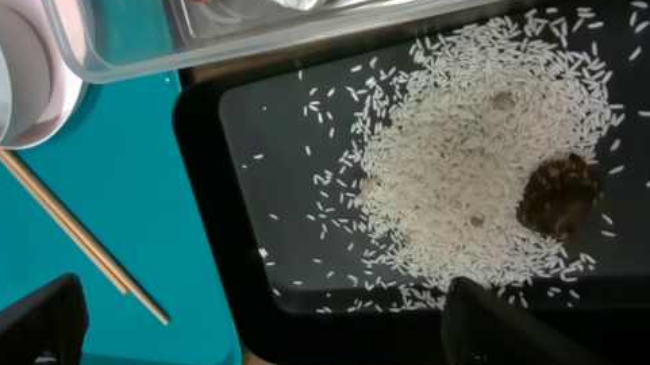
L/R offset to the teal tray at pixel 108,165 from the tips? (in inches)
4.8 in to the left
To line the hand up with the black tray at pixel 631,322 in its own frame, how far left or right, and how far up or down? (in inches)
7.7 in to the right, 4.4 in down
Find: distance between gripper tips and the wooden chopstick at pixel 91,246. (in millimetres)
around 305 mm
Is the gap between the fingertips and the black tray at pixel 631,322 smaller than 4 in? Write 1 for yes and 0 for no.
0
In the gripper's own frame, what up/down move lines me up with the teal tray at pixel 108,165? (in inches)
3.5 in down
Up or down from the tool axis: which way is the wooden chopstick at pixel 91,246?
down
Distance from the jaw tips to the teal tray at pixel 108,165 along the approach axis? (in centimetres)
around 22.9 cm
